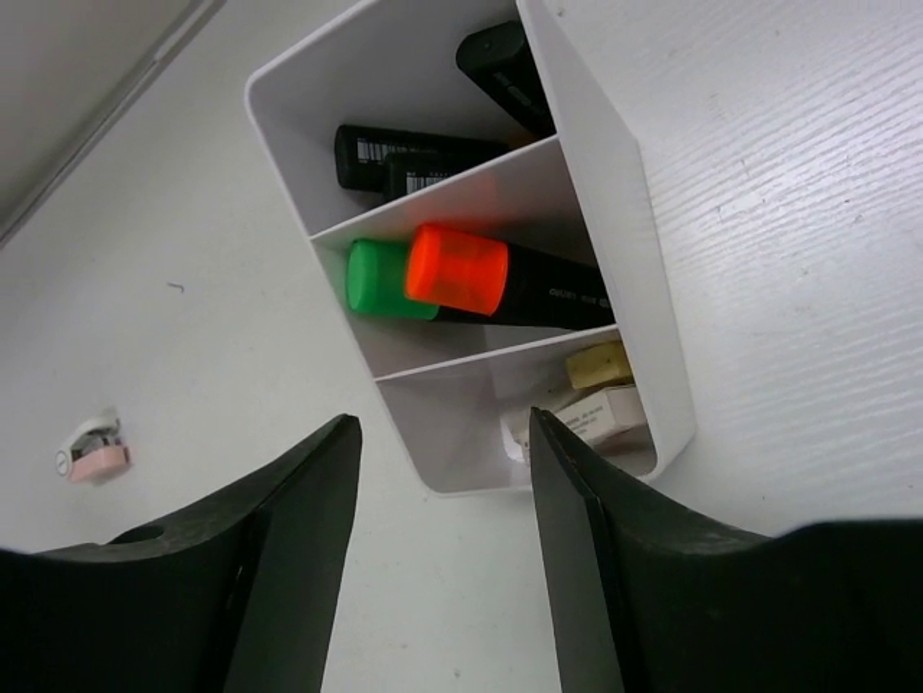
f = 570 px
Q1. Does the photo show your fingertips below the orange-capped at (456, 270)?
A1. Yes.

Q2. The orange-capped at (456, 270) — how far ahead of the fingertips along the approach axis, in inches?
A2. Depth-wise, along the approach, the orange-capped at (456, 270) lies in front of the fingers by 2.6 in.

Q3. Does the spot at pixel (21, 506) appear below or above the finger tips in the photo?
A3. In the photo, the spot at pixel (21, 506) is below the finger tips.

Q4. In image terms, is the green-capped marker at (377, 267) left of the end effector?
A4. Yes

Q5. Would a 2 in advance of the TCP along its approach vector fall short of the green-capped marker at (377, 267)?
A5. Yes

